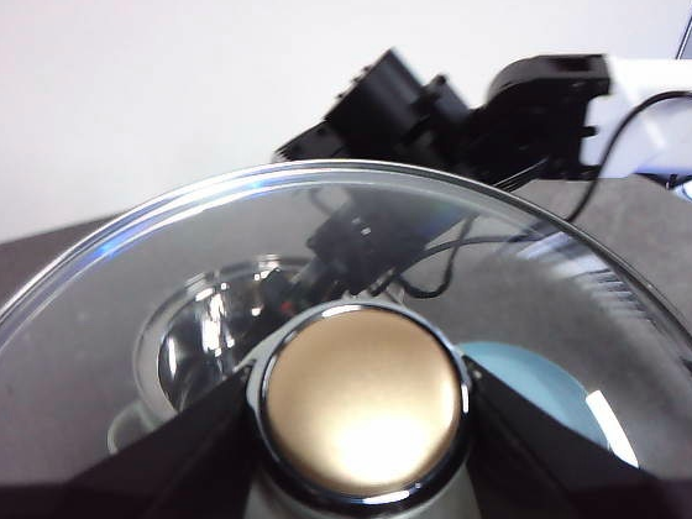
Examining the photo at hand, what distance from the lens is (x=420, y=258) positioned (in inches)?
8.16

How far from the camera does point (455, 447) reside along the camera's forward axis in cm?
9.9

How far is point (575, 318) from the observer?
0.613ft

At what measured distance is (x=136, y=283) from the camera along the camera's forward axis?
0.595ft

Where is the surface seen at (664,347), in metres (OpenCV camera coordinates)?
(0.097, 0.027, 0.170)

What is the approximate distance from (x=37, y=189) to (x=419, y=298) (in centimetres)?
75.8

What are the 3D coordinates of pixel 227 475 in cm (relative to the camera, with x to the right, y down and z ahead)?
(-2.1, 3.9, 10.1)

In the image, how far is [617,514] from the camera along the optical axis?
64mm

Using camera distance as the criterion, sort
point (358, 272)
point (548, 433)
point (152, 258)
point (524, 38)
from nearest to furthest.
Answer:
point (548, 433)
point (152, 258)
point (358, 272)
point (524, 38)

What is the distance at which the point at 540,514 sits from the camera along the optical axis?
8.3 cm

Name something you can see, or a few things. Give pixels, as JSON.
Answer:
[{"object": "lid", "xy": [153, 313]}]

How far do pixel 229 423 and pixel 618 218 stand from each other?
95.1 cm

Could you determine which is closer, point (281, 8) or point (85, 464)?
point (85, 464)

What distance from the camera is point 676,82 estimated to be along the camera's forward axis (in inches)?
12.46

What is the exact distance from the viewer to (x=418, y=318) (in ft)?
0.374

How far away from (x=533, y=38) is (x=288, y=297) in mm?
1171

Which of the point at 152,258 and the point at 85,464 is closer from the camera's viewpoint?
the point at 85,464

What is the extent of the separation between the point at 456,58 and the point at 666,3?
707 millimetres
